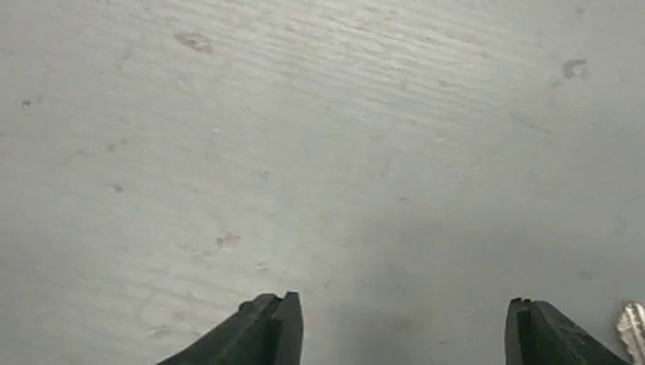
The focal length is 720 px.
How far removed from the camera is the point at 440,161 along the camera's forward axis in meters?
0.194

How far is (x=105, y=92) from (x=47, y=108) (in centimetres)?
1.7

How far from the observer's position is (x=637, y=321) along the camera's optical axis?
185mm

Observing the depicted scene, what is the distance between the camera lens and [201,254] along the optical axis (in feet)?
0.671

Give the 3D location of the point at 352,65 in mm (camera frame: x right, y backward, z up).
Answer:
(9, -197, 31)

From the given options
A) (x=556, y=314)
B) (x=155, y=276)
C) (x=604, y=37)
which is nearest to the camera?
(x=556, y=314)

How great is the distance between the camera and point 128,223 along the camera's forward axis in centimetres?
20.8

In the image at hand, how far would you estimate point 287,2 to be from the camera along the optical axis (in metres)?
0.200

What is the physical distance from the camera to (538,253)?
190mm

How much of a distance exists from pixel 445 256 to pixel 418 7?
6.7 centimetres

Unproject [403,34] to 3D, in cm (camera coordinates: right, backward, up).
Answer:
(2.2, -19.5, 4.0)

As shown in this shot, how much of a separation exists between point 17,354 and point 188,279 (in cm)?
5.4

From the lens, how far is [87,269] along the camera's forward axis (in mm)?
210

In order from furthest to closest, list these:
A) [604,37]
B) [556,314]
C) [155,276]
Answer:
1. [155,276]
2. [604,37]
3. [556,314]

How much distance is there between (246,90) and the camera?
7.94 inches

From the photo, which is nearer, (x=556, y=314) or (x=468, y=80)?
(x=556, y=314)

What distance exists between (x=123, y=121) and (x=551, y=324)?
135 millimetres

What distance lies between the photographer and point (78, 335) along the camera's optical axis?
211mm

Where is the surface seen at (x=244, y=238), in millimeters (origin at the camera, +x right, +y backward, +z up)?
(-21, -203, -16)

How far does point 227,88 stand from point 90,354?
84mm

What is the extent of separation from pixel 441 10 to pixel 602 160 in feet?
0.193

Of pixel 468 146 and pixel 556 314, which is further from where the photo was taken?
pixel 468 146
